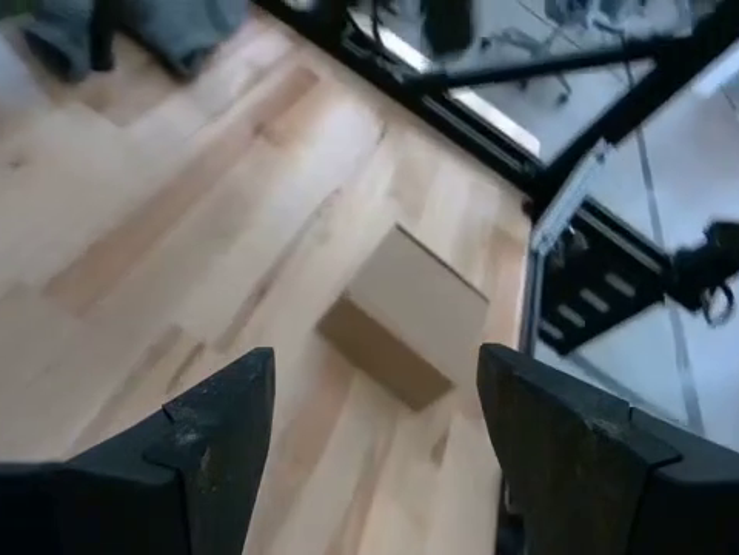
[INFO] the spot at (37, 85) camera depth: 0.374 meters.
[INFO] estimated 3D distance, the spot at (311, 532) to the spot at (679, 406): 2.199 meters.
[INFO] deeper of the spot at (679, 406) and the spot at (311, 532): The spot at (679, 406).
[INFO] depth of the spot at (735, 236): 0.673 meters.
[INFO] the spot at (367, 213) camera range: 0.499 meters.
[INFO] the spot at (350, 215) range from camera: 0.483 meters.
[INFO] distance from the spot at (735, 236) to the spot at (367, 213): 0.498 meters.
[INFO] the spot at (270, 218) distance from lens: 0.427 meters.
